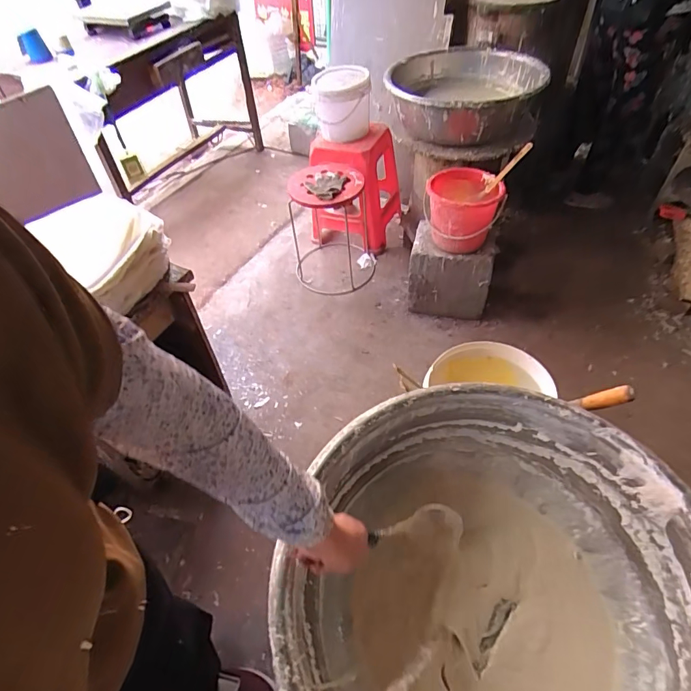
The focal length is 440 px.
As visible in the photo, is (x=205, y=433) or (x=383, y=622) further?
(x=383, y=622)

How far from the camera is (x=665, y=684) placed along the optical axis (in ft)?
1.921

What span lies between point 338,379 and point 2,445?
54.93 inches

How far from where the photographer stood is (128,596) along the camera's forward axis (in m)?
0.444

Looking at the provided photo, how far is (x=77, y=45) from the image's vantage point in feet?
5.932

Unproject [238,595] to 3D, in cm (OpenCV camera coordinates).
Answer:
(-28.7, 66.9, 117.9)

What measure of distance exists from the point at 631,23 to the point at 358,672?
2.428 m

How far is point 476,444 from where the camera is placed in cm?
80.1

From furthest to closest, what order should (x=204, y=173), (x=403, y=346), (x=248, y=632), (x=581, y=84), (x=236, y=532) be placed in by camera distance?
(x=204, y=173), (x=581, y=84), (x=403, y=346), (x=236, y=532), (x=248, y=632)

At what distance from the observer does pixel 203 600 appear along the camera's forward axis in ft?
3.842

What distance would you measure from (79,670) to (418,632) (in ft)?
1.772

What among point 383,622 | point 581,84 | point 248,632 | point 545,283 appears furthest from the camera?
point 581,84

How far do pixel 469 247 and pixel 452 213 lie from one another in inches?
6.20

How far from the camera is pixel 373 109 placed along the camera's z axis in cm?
203.4

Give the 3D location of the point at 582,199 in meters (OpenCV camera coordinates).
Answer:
(1.222, -0.755, 2.272)

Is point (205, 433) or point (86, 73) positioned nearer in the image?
point (205, 433)

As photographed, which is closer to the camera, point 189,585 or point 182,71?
point 189,585

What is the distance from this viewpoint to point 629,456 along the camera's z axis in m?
0.653

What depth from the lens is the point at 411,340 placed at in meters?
1.679

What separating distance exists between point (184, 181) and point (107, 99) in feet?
2.513

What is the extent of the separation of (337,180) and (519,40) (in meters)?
1.124

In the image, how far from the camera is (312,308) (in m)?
1.859

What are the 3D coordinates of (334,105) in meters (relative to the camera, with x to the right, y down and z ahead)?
(-0.045, -0.951, 1.748)
